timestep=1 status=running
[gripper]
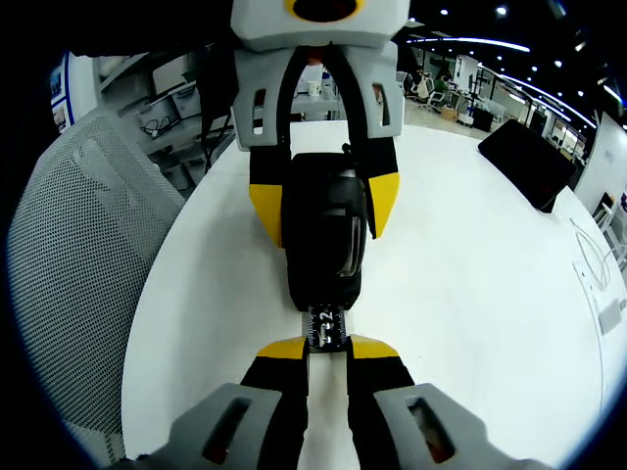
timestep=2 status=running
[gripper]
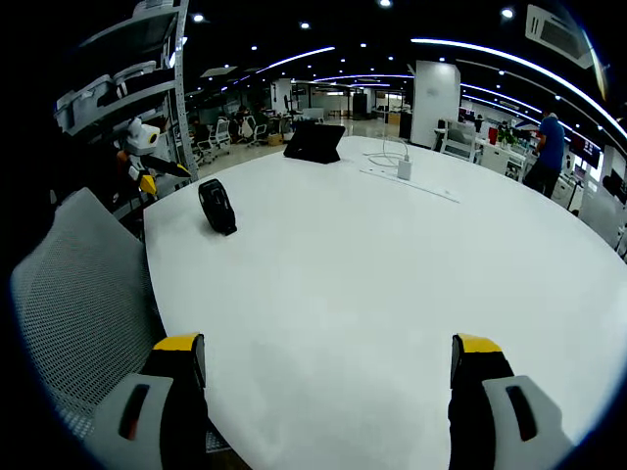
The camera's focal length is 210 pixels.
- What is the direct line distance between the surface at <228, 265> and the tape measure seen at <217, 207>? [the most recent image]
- approx. 117 mm
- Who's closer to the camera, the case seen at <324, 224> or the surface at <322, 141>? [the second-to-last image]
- the case seen at <324, 224>
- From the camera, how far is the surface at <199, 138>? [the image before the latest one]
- approx. 1180 mm
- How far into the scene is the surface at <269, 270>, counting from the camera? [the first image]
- approx. 162 mm
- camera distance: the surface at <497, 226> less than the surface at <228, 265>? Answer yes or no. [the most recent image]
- no
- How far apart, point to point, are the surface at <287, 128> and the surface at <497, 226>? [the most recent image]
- approx. 5201 mm
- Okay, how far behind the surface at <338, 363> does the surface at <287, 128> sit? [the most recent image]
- approx. 4417 mm
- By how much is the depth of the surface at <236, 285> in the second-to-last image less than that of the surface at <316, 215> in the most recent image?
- 233 mm
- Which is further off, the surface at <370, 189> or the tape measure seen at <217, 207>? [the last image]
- the surface at <370, 189>
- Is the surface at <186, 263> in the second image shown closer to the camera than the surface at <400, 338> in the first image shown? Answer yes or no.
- no
